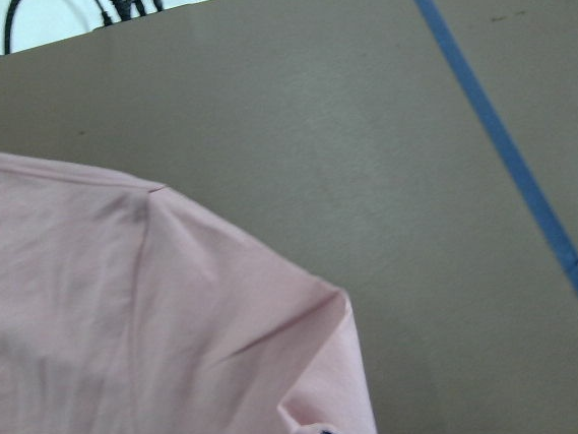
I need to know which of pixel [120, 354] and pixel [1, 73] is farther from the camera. Pixel [1, 73]
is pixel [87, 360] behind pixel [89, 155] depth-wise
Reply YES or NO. NO
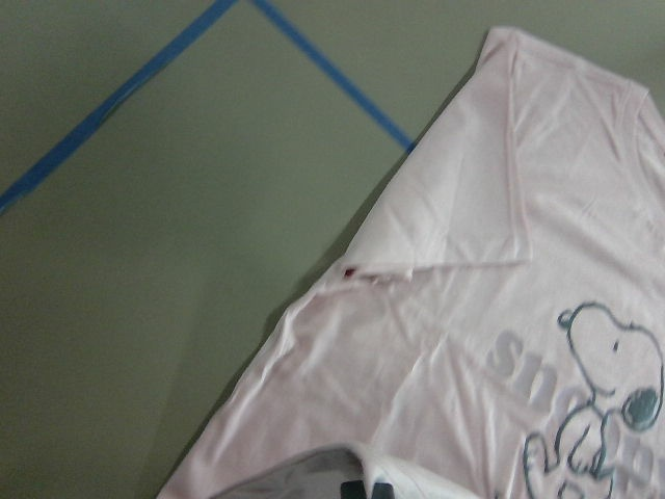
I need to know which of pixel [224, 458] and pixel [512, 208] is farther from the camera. Pixel [512, 208]
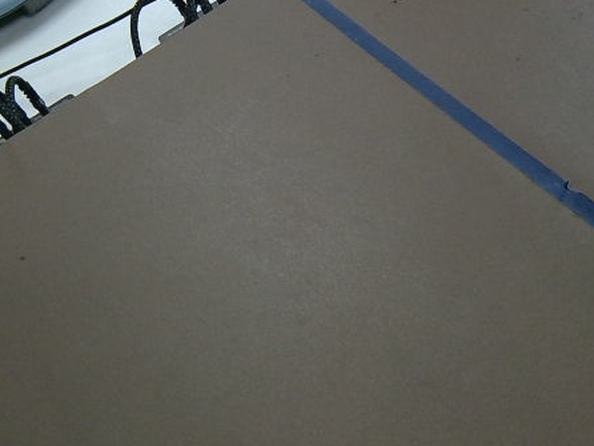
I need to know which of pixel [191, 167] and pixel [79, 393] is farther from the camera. Pixel [191, 167]
